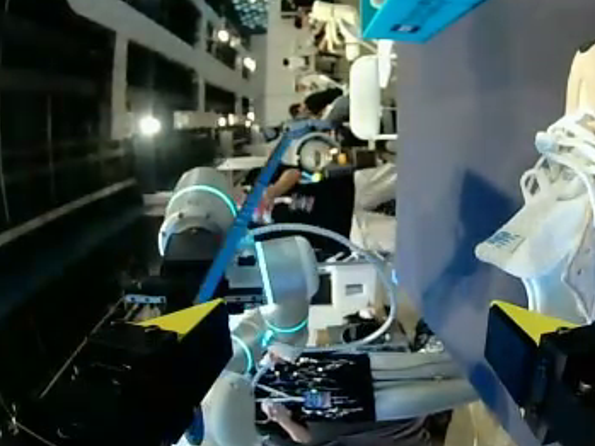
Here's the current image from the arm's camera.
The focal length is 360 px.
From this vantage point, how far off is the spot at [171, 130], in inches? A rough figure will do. 272 in.
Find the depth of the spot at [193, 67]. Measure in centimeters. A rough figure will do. 718 cm.
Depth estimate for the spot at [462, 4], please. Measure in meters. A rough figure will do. 0.43 m.
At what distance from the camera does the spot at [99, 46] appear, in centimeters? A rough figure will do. 462 cm.
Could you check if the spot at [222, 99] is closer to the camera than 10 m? Yes.
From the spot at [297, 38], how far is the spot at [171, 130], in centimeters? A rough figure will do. 322 cm.
